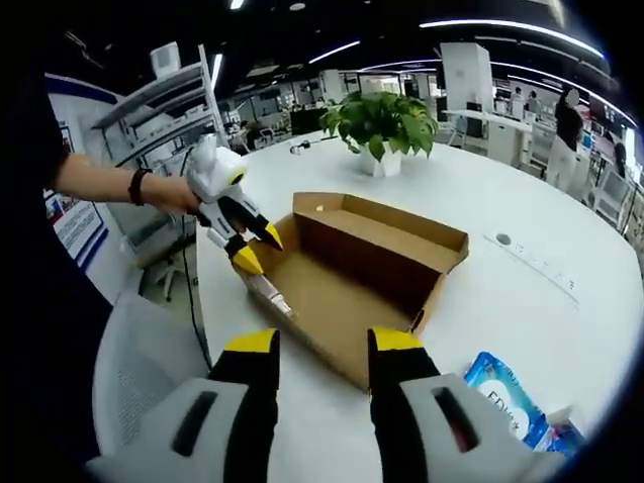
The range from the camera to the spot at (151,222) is 1.43 m.
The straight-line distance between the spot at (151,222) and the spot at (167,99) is 2.02 m.
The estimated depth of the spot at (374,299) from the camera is 0.32 m.
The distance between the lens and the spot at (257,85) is 4.38 m.
